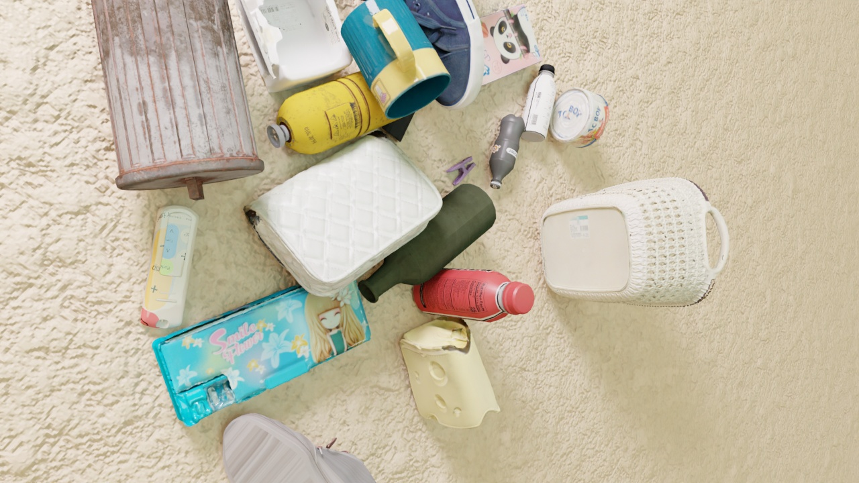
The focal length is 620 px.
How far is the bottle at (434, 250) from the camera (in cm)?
77.4
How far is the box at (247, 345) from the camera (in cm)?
66.9
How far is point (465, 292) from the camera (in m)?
0.72
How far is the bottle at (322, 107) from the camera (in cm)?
70.0
